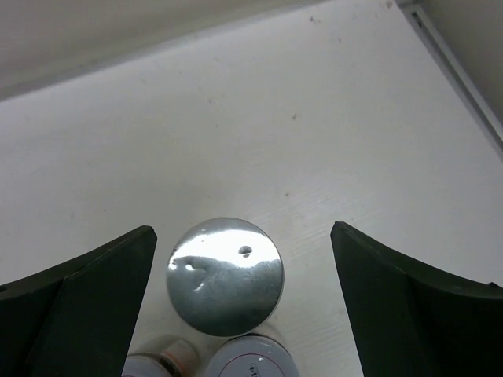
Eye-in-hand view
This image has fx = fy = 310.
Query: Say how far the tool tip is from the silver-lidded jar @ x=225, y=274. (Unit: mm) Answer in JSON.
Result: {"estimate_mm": 22}
